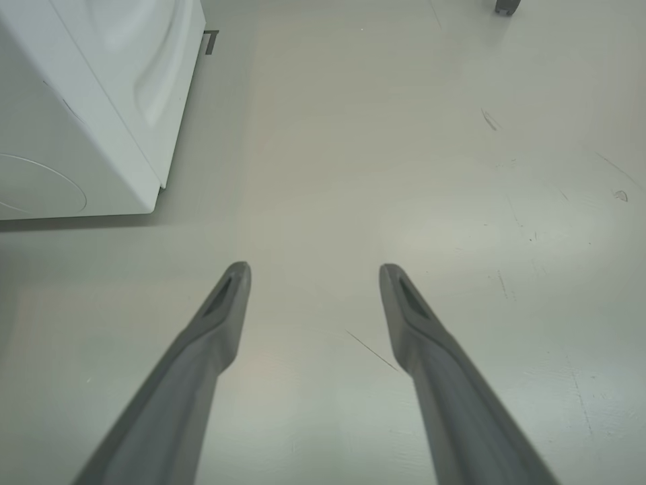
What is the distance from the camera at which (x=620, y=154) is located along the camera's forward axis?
505 millimetres

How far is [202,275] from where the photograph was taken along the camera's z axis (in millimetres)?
378

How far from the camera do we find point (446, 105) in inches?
21.22

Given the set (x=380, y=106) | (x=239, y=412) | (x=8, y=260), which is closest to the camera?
(x=239, y=412)

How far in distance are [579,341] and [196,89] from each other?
634 mm

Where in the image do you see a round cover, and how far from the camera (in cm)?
[22,182], 31.1 cm

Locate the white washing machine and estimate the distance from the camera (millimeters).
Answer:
(72, 101), 246 millimeters

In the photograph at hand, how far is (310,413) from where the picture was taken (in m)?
0.317

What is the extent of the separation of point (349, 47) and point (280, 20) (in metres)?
0.163

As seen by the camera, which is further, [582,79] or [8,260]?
[582,79]

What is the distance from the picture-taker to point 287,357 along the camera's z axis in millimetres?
340

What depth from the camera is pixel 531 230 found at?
0.432 meters

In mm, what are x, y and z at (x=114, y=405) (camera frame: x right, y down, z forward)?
(-208, 162, 308)

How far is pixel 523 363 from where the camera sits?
0.352 meters

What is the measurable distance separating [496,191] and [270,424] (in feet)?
1.316

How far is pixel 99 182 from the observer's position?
323 millimetres

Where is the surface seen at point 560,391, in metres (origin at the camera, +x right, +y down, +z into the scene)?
(0.237, 0.149, 0.341)

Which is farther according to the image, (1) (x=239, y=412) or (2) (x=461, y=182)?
(2) (x=461, y=182)

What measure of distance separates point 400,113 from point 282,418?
457 millimetres
